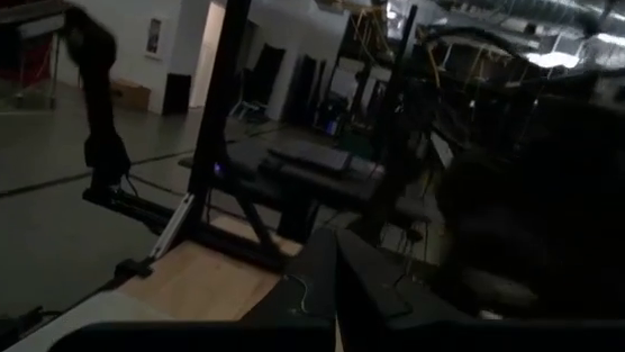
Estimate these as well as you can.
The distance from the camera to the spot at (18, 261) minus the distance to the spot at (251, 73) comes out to -3.81 meters.
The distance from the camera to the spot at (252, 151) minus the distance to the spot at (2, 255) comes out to -0.40 meters.
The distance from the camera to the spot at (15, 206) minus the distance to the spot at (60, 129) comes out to -1.58 meters.
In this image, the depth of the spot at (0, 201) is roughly 2.21 meters.
